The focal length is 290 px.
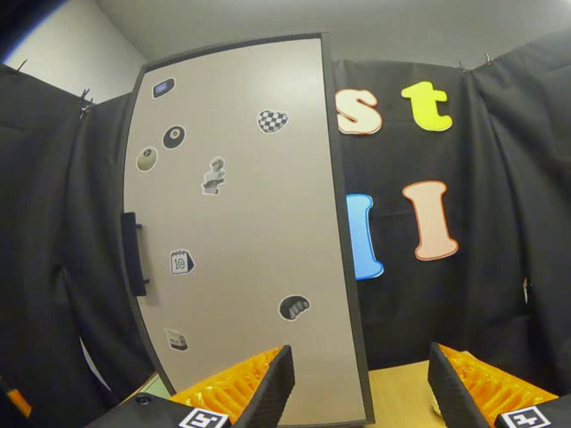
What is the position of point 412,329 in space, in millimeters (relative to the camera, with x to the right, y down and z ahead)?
(493, 535, 942)

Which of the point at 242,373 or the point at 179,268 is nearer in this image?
the point at 242,373

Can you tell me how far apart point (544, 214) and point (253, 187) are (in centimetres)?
86.8

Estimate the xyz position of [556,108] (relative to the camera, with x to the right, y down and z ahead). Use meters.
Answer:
(0.810, -0.428, 0.500)

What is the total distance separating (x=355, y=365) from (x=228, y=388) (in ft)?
1.177

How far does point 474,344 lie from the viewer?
808 millimetres

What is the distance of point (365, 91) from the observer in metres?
1.093

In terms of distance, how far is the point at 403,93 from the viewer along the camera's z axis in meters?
1.064

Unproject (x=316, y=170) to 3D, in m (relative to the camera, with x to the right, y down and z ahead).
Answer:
(0.043, -0.071, 0.392)

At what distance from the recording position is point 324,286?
0.382 m

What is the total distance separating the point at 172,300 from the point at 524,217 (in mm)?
1017

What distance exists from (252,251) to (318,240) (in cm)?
9.8

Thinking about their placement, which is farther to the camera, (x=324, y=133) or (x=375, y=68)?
(x=375, y=68)

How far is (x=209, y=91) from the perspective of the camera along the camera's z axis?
1.422ft

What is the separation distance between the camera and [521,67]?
59.9cm

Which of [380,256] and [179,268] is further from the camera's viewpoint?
[380,256]

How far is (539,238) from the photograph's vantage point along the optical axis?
1.986ft

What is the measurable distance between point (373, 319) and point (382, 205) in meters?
0.512

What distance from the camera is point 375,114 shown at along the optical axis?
1079 mm

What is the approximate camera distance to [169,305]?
41.5 cm

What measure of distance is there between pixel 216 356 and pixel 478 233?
952mm

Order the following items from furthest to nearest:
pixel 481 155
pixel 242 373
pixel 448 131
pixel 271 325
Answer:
1. pixel 448 131
2. pixel 481 155
3. pixel 271 325
4. pixel 242 373

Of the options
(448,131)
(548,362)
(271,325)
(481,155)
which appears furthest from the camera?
(448,131)
